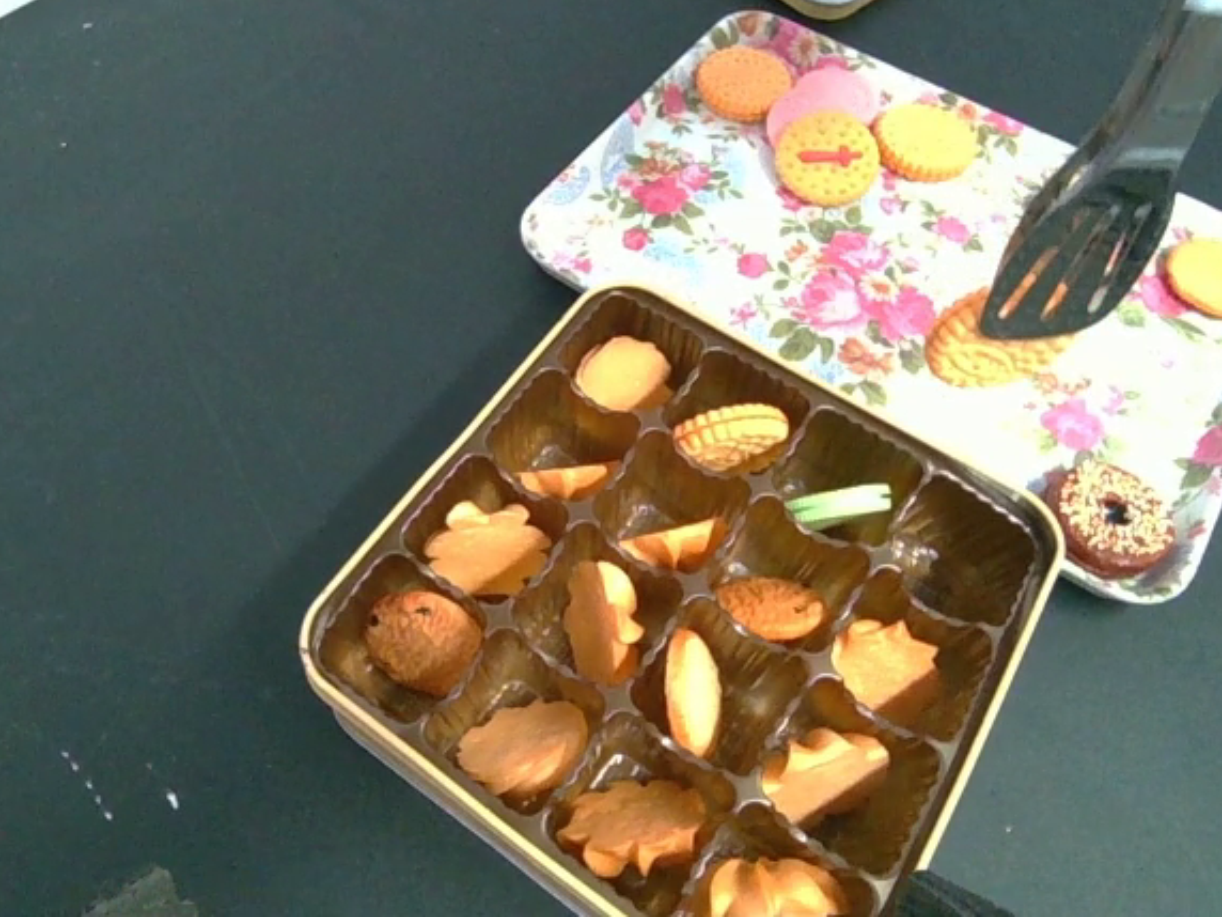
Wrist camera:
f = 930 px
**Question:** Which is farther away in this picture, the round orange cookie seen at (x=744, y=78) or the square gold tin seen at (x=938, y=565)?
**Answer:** The round orange cookie.

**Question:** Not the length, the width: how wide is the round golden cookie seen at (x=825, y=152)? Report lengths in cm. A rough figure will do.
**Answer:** 5 cm.

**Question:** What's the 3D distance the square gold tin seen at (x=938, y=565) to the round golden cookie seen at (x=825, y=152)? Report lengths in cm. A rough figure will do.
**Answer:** 21 cm.

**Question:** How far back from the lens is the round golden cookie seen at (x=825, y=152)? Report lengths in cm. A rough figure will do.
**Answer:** 43 cm.

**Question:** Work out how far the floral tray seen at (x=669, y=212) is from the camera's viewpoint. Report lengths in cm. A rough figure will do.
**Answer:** 43 cm.

